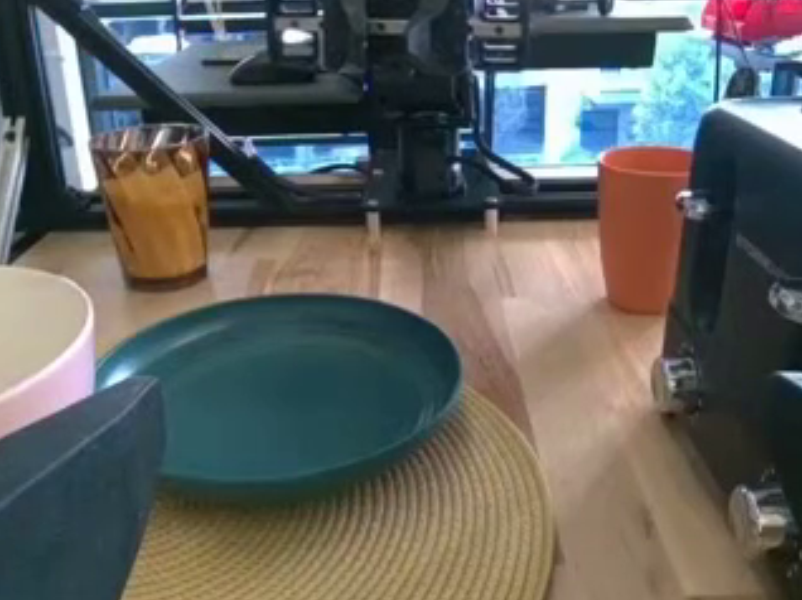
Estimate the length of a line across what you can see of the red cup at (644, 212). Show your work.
True span ~ 11.2 cm
Endpoints: (644, 147), (644, 311)
Span in pixels = 311 - 147 = 164 px
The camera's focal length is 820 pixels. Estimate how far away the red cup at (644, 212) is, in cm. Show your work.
Depth = focal length * true span / span in pixels = 820 * 11.2 / 164 = 56.0 cm
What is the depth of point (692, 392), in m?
0.39
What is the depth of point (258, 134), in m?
1.09
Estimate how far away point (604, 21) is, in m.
1.06
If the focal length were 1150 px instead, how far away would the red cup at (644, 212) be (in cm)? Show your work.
Depth = focal length * true span / span in pixels = 1150 * 11.2 / 164 = 78.5 cm
